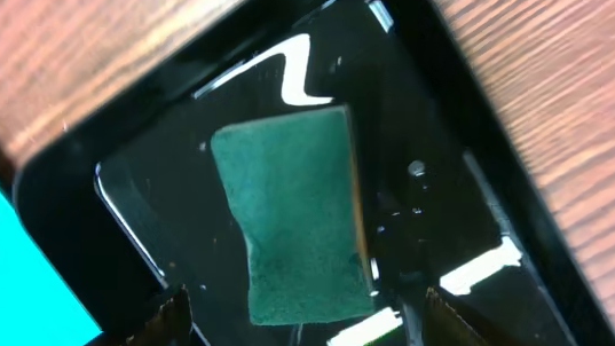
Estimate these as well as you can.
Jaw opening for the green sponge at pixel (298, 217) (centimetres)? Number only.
5
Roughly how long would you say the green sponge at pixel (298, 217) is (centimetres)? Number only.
9
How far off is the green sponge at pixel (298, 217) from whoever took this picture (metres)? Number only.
0.15
